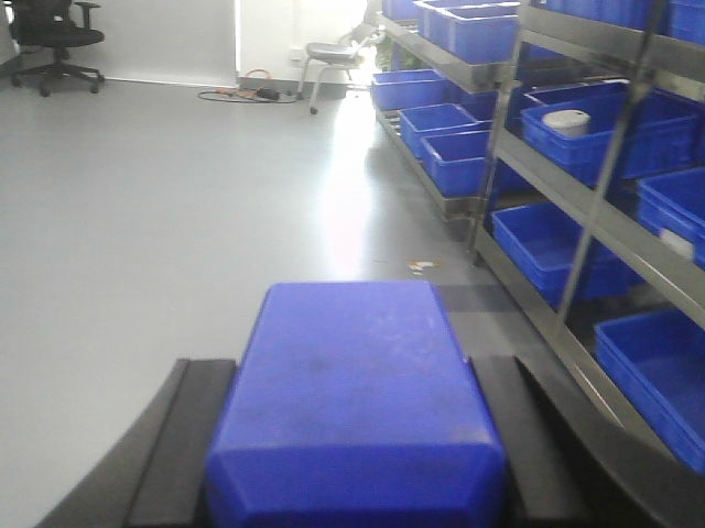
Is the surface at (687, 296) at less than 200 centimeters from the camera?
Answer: yes
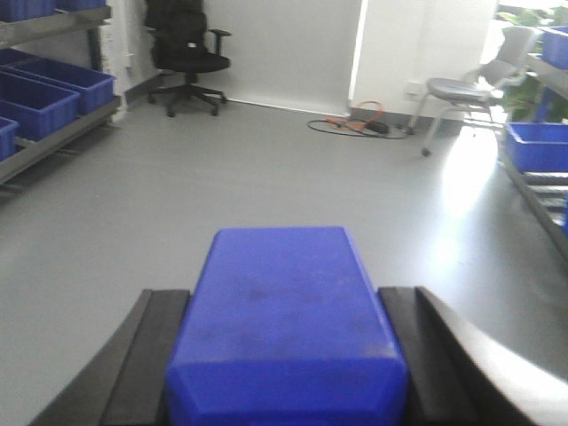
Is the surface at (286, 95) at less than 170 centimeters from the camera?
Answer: no
